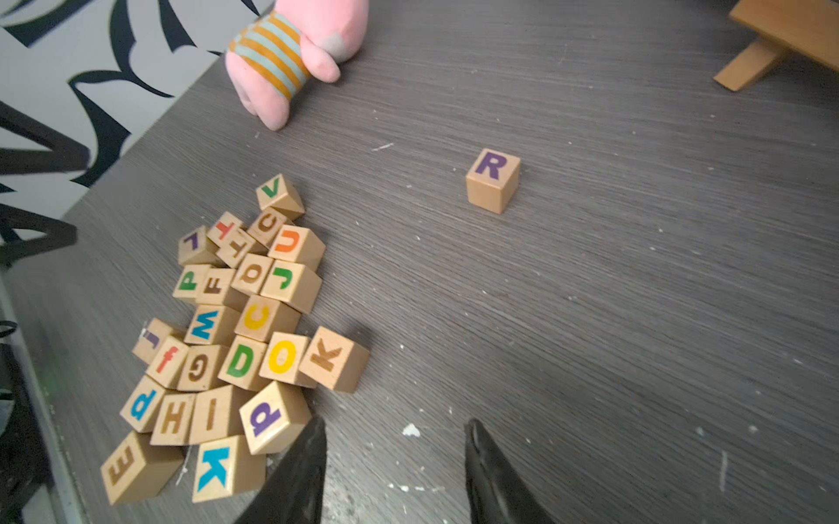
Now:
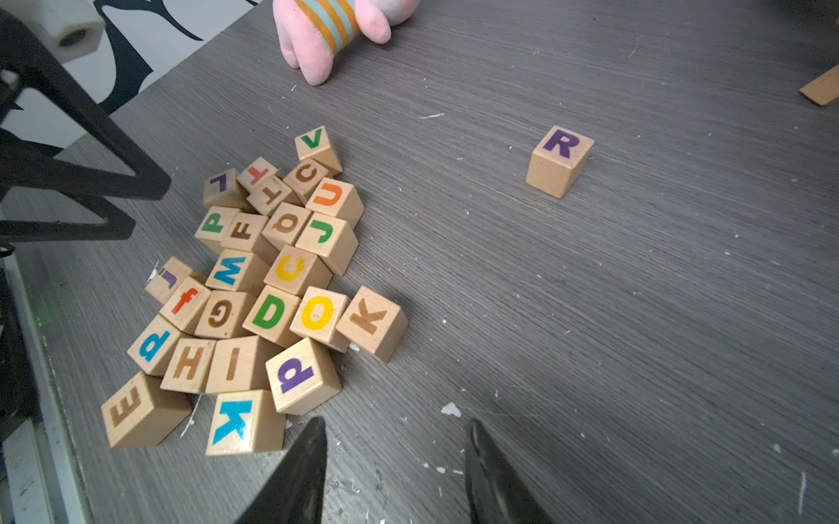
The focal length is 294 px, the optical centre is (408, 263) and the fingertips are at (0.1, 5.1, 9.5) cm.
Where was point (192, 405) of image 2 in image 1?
[184, 454]
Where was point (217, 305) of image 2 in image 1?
[195, 360]
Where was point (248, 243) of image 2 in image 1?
[219, 297]
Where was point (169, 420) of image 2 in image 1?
[163, 472]
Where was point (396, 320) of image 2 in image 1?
[351, 355]
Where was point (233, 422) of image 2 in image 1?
[214, 468]
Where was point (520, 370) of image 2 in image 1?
[471, 385]
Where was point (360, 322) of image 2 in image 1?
[319, 361]
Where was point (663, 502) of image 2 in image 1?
[601, 495]
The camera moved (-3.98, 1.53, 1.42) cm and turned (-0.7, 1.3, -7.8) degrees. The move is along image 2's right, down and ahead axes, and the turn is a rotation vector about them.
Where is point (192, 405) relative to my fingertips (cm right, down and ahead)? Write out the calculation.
In image 1: (184, 454)
Lens distortion: small
Corrected for the turn = (184, 454) rotated by (0.7, -1.3, 7.8) degrees = (151, 420)
Shift in x = 151 - 192 = -41 px
Pixels from centre = 151 - 408 = -257 px
Depth = (focal length · move right - pixels from centre · move ahead) / shift = (294 · (-3.98) - (-257) · 1.42) / (-41) = (-1170.12 - (-364.94)) / (-41) = -805.18 / (-41) = 19.6 cm
Right of the camera ≈ -14.4 cm
Down from the camera ≈ 8.8 cm
Offset = (right, down, depth) - fingertips = (-14.4, 8.8, 19.6) - (0.1, 5.1, 9.5) = (-14.5, 3.7, 10.1) cm
Is that point where the fingertips would close? no
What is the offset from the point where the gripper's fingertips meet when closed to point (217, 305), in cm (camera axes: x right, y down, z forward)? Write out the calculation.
In image 1: (195, 360)
Lens distortion: small
Corrected for the turn = (195, 360) rotated by (0.7, -1.3, 7.8) degrees = (174, 327)
Shift in x = 174 - 217 = -43 px
Pixels from centre = 174 - 408 = -234 px
Depth = (focal length · move right - pixels from centre · move ahead) / shift = (294 · (-3.98) - (-234) · 1.42) / (-43) = (-1170.12 - (-332.28)) / (-43) = -837.84 / (-43) = 19.5 cm
Right of the camera ≈ -12.7 cm
Down from the camera ≈ 2.6 cm
Offset = (right, down, depth) - fingertips = (-12.7, 2.6, 19.5) - (0.1, 5.1, 9.5) = (-12.8, -2.5, 10.0) cm
Is that point where the fingertips would close? no
